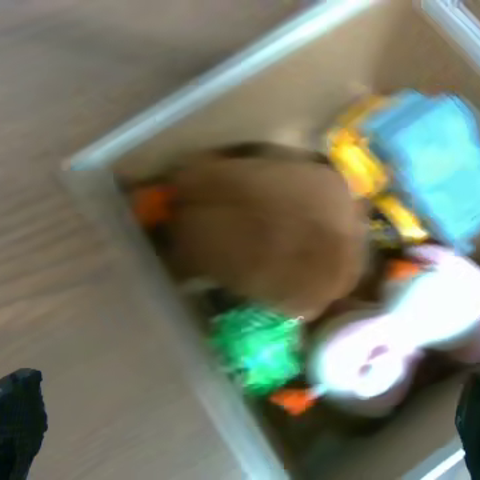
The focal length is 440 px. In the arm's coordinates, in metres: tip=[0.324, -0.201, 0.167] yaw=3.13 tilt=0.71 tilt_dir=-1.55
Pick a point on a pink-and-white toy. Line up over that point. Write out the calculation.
Pink-and-white toy: at (416, 332)
Where the gripper would land: (251, 371)
Error right in the image ≈ 0.081 m
Error up in the image ≈ 0.019 m
Image right, in the arm's axes = (cos(yaw), sin(yaw)) = (cos(3.13), sin(3.13)) = (-1.000, 0.012)
Image up, in the arm's axes = (-sin(yaw), cos(yaw)) = (-0.012, -1.000)
Move = error right · image right + error up · image up = 0.081 · (-1.000, 0.012) + 0.019 · (-0.012, -1.000) = (-0.081, -0.018) m
Goal = tip + move = (0.324, -0.201) + (-0.081, -0.018) = (0.243, -0.219) m
Distance to move = √((-0.081)² + (-0.018)²) = 0.083 m
Already lined up (within 0.02 m)? 0.083 ≥ 0.02, so no
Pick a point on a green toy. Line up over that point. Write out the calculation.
Green toy: at (262, 343)
Where the gripper would land: (251, 371)
Error right in the image ≈ 0.006 m
Error up in the image ≈ 0.014 m
Image right, in the arm's axes = (cos(yaw), sin(yaw)) = (cos(3.13), sin(3.13)) = (-1.000, 0.012)
Image up, in the arm's axes = (-sin(yaw), cos(yaw)) = (-0.012, -1.000)
Move = error right · image right + error up · image up = 0.006 · (-1.000, 0.012) + 0.014 · (-0.012, -1.000) = (-0.006, -0.014) m
Goal = tip + move = (0.324, -0.201) + (-0.006, -0.014) = (0.318, -0.215) m
Distance to move = √((-0.006)² + (-0.014)²) = 0.015 m
Already lined up (within 0.02 m)? 0.015 < 0.02, so yes
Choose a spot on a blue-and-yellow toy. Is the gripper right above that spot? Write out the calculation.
Blue-and-yellow toy: at (435, 159)
Where the gripper would land: (251, 371)
Error right in the image ≈ 0.091 m
Error up in the image ≈ 0.102 m
Image right, in the arm's axes = (cos(yaw), sin(yaw)) = (cos(3.13), sin(3.13)) = (-1.000, 0.012)
Image up, in the arm's axes = (-sin(yaw), cos(yaw)) = (-0.012, -1.000)
Move = error right · image right + error up · image up = 0.091 · (-1.000, 0.012) + 0.102 · (-0.012, -1.000) = (-0.092, -0.101) m
Goal = tip + move = (0.324, -0.201) + (-0.092, -0.101) = (0.232, -0.302) m
Distance to move = √((-0.092)² + (-0.101)²) = 0.137 m
Lined up (within 0.02 m)? 0.137 ≥ 0.02, so no
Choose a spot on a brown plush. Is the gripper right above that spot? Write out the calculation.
Brown plush: at (268, 234)
Where the gripper would land: (251, 371)
Error right in the image ≈ 0.008 m
Error up in the image ≈ 0.061 m
Image right, in the arm's axes = (cos(yaw), sin(yaw)) = (cos(3.13), sin(3.13)) = (-1.000, 0.012)
Image up, in the arm's axes = (-sin(yaw), cos(yaw)) = (-0.012, -1.000)
Move = error right · image right + error up · image up = 0.008 · (-1.000, 0.012) + 0.061 · (-0.012, -1.000) = (-0.009, -0.061) m
Goal = tip + move = (0.324, -0.201) + (-0.009, -0.061) = (0.315, -0.262) m
Distance to move = √((-0.009)² + (-0.061)²) = 0.062 m
Lined up (within 0.02 m)? 0.062 ≥ 0.02, so no
